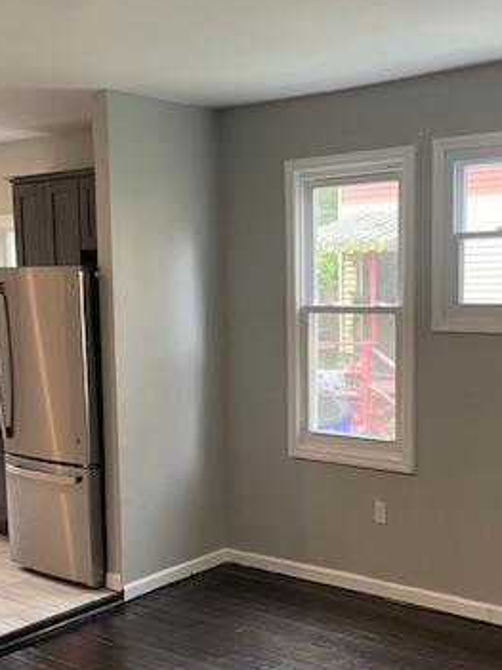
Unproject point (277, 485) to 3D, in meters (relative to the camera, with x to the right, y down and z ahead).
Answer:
(0.15, 0.86, 4.90)

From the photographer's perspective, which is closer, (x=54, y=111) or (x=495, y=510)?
(x=495, y=510)

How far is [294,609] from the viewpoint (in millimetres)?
4365

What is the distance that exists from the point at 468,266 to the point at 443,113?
28.6 inches

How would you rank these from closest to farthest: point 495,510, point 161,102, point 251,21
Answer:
point 251,21 → point 495,510 → point 161,102

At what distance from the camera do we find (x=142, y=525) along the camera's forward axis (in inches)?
183

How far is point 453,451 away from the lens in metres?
4.15

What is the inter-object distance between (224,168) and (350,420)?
161 centimetres

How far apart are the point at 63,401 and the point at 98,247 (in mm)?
817

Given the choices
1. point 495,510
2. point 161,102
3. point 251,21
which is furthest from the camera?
point 161,102

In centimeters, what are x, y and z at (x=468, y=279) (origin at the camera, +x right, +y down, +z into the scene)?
(104, -26, 410)

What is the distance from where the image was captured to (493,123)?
12.9 feet

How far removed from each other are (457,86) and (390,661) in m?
2.63

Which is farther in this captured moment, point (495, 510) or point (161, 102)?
point (161, 102)

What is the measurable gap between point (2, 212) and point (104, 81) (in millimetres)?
2443

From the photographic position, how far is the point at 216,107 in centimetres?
497

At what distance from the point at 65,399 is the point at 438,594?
7.04ft

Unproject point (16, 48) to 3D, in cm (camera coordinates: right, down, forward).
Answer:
(-94, -115, 371)

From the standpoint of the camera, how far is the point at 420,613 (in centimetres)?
421

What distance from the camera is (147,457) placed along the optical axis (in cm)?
468

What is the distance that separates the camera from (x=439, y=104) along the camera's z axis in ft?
13.5

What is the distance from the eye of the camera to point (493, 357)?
398 cm
